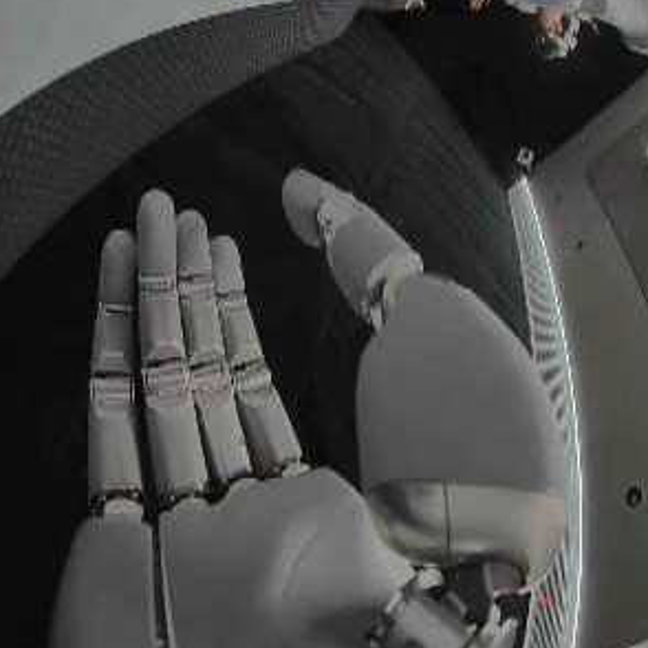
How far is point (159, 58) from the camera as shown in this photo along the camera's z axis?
18.4 centimetres

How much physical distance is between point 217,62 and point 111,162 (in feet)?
0.49

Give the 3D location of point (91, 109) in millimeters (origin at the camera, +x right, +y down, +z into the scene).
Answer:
(-171, -125, 152)

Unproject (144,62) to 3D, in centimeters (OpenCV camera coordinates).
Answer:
(-14.3, -16.6, 17.1)

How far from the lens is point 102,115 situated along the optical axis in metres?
0.17

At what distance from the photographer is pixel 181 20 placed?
6.71 inches

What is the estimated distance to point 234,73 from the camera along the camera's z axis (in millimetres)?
322

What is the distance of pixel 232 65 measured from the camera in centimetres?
30.1

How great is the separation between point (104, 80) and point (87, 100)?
0.02 metres

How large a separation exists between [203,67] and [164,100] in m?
0.06

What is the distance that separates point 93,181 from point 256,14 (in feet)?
0.77

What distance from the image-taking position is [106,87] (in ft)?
0.50

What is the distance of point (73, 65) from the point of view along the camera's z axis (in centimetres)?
11.1

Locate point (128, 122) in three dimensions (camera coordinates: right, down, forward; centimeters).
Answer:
(-17.4, -14.3, 20.4)

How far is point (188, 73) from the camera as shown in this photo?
0.774 feet

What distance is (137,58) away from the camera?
0.16 meters
